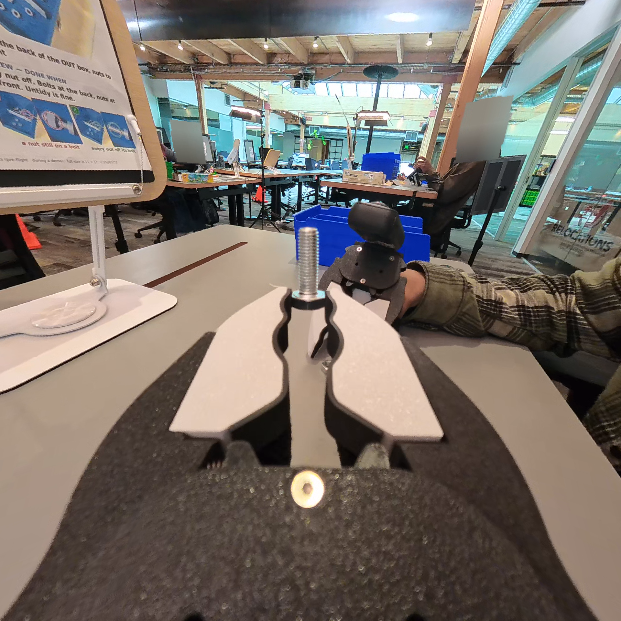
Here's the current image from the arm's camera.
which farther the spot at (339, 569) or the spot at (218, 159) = the spot at (218, 159)
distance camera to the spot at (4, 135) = 9.1 inches
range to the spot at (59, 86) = 10.4 inches
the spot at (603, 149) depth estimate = 108.7 inches
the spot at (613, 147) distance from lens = 104.7 inches
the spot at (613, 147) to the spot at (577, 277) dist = 153.2 inches
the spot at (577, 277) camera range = 14.7 inches
